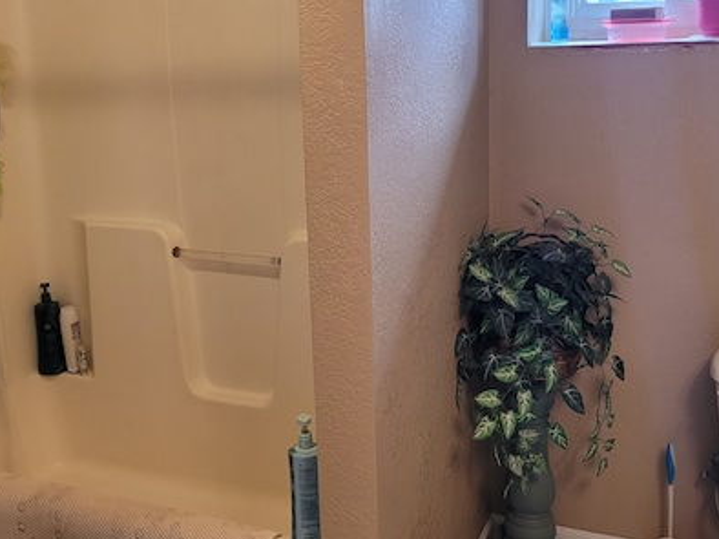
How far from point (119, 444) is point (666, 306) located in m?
1.65

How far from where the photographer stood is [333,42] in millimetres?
1446

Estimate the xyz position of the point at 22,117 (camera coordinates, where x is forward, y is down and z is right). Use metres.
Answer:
(2.63, -0.46, -1.02)

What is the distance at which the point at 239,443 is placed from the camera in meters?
2.57

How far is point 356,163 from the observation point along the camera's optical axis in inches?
58.4

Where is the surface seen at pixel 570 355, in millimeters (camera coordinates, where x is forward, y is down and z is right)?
(2103, 199, 493)

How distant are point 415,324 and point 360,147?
0.45 metres

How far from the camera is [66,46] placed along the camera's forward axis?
2.56m

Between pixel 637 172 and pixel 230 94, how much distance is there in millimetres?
1080

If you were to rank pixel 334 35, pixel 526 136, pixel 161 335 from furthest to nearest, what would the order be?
pixel 161 335
pixel 526 136
pixel 334 35

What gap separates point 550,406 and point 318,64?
108cm

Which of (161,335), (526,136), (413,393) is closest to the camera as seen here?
(413,393)

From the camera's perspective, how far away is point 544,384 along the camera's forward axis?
6.56 feet

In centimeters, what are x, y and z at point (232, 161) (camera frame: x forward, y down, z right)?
(243, -30, -35)

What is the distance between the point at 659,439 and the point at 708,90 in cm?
87

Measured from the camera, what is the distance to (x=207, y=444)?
262 centimetres

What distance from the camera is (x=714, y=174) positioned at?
2.06 m

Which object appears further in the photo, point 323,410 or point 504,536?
point 504,536

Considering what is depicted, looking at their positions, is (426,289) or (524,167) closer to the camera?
(426,289)

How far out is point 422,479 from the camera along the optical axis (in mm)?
1909

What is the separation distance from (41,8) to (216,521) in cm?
159

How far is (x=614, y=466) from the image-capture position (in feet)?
7.72

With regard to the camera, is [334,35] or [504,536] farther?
[504,536]
